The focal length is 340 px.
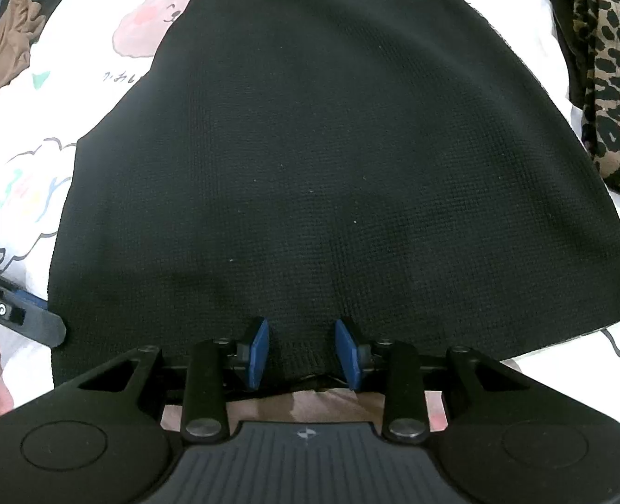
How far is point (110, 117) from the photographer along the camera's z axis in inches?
9.29

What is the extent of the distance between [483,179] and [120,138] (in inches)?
9.79

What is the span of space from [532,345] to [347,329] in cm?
10.0

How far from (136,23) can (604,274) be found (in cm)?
52.9

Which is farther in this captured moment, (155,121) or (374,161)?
(155,121)

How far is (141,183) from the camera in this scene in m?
0.20

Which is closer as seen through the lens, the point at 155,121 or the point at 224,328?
the point at 224,328

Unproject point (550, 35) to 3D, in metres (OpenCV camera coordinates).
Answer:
(0.208, -0.185, 0.198)

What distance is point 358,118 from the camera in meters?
0.20

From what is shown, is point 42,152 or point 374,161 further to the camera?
point 42,152

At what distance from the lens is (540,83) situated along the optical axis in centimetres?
17.4

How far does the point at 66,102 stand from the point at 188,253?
0.962ft

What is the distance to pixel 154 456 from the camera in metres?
0.04

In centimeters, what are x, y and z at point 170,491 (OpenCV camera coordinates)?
(-2.0, 3.4, 3.7)

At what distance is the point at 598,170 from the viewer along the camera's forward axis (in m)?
0.15

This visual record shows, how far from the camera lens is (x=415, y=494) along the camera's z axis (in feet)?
0.13

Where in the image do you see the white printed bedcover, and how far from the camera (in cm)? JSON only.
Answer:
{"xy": [580, 376], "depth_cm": 13.1}

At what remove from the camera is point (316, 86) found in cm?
21.1

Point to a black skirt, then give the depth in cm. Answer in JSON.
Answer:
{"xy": [334, 139], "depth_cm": 19.4}
